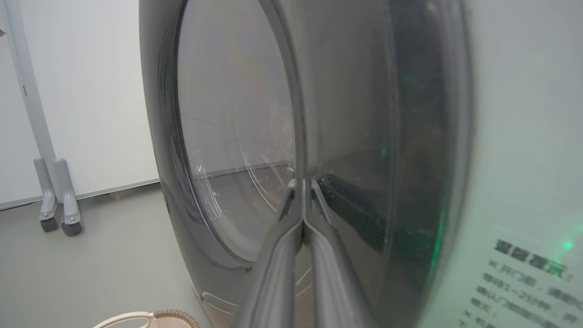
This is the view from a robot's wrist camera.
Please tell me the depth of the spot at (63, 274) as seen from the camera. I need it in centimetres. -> 66.6 cm
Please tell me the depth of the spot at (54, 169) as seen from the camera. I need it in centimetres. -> 97.8 cm
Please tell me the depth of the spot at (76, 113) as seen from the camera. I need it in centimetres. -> 94.3 cm
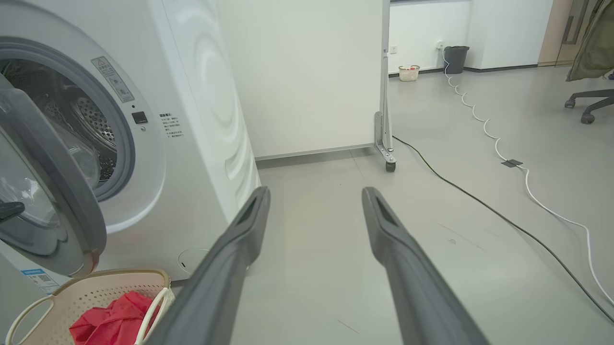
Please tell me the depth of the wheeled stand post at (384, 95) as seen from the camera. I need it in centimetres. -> 102.9 cm
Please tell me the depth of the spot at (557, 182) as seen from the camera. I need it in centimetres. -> 84.7 cm
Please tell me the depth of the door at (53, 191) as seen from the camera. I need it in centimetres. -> 29.1 cm
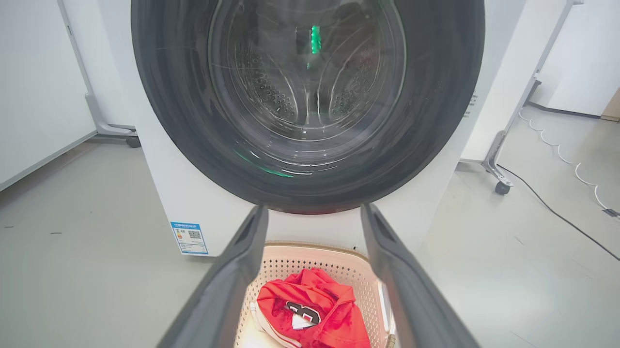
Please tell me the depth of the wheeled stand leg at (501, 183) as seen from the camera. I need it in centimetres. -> 95.5 cm
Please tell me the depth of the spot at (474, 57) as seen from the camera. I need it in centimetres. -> 28.5 cm
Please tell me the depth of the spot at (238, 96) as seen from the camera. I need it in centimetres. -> 38.3 cm
